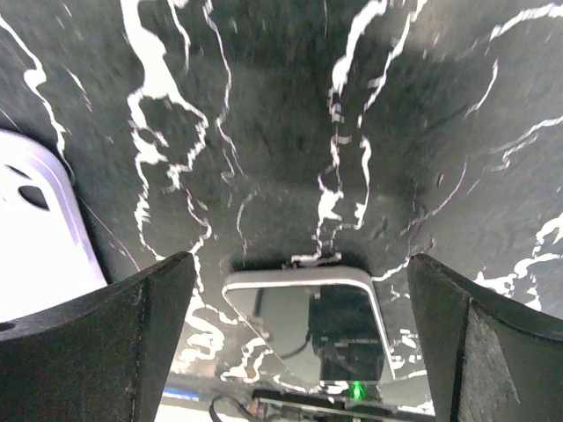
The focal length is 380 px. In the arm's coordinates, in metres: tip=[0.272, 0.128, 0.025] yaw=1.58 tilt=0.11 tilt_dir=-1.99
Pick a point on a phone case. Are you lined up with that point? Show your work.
Phone case: at (21, 264)
Going straight down, the gripper lands at: (302, 234)
Gap right in the image ≈ -0.141 m
Gap up in the image ≈ -0.034 m
Image right, in the arm's axes = (cos(yaw), sin(yaw)) = (cos(1.58), sin(1.58)) = (-0.009, 1.000)
Image up, in the arm's axes = (-sin(yaw), cos(yaw)) = (-1.000, -0.009)
Move = gap right * image right + gap up * image up = -0.141 * (-0.009, 1.000) + (-0.034) * (-1.000, -0.009) = (0.035, -0.141) m
Goal = tip + move = (0.272, 0.128) + (0.035, -0.141) = (0.307, -0.013) m
Length of the move = sqrt(0.035^2 + (-0.141)^2) = 0.145 m
Lined up (within 0.02 m)? 0.145 >= 0.02, so no
